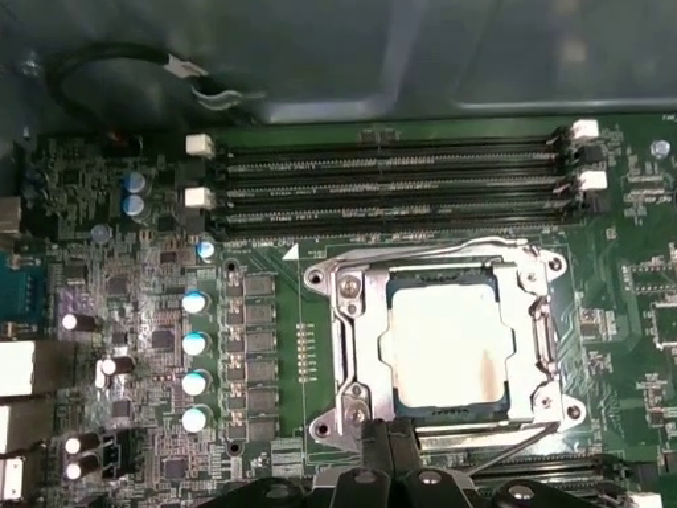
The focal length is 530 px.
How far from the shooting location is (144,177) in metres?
0.207

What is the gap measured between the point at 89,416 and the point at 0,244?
0.072 m

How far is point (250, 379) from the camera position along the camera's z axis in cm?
19.6

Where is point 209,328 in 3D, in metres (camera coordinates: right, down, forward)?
(-0.049, 0.029, 0.204)

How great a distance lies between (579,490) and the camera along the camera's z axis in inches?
7.52

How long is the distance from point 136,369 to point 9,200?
7.5cm

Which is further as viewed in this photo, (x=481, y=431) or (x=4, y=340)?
(x=481, y=431)

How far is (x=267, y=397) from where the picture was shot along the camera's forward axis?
0.193 m

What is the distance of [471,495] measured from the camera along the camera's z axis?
4.14 inches

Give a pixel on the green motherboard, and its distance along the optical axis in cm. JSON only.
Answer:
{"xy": [132, 314], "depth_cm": 20.5}

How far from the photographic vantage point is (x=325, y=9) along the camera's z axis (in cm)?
14.9

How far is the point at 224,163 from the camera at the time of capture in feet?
0.679

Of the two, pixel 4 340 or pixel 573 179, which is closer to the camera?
pixel 4 340

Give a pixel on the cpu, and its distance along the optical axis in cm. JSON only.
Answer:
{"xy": [447, 341], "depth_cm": 19.6}

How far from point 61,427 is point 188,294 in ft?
0.223

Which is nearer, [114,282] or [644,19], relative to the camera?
[644,19]

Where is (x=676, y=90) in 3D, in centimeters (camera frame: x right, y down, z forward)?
(13.8, -6.7, 20.6)

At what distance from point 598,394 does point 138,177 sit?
199 mm

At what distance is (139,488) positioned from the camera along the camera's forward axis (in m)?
0.194
